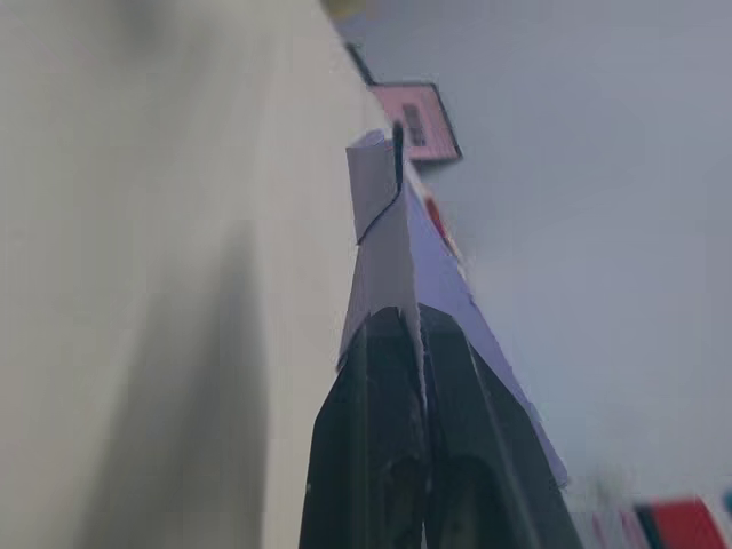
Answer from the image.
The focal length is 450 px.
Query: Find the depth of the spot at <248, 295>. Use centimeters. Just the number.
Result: 21.5
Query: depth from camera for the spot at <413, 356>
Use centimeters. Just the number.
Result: 7.0
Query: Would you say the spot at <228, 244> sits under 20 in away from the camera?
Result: yes
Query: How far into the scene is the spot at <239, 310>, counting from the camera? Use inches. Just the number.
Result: 8.0
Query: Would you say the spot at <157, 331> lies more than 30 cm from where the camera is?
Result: no
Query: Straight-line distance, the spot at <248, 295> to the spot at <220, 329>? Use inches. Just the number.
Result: 1.2
